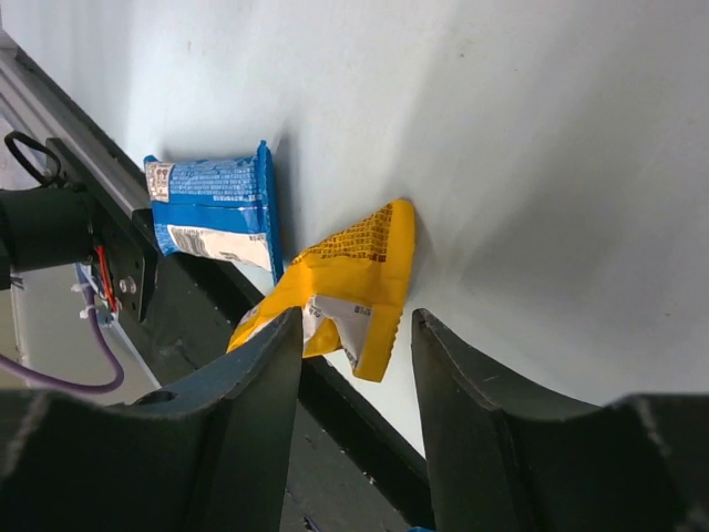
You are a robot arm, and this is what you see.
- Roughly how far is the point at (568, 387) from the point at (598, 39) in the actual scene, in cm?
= 10.2
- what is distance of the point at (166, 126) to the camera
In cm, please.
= 27.2
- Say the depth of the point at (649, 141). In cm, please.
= 11.1
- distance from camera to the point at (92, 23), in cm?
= 31.4
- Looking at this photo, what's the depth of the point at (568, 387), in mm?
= 137
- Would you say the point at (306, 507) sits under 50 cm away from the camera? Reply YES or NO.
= YES
